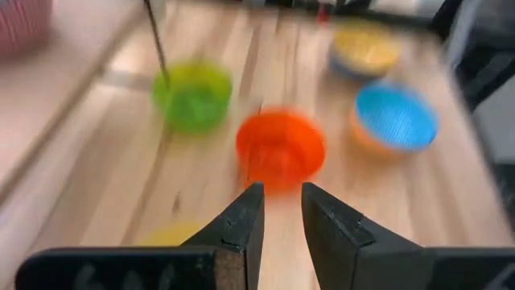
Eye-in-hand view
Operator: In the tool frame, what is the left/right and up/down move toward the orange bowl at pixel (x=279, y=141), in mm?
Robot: right 18 mm / down 69 mm
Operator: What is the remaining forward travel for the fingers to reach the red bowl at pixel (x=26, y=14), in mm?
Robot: roughly 142 mm
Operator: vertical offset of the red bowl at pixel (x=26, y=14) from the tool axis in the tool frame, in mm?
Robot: up 85 mm
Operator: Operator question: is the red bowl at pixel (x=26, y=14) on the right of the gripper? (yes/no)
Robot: no
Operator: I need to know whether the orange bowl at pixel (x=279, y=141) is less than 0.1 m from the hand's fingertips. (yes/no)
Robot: no
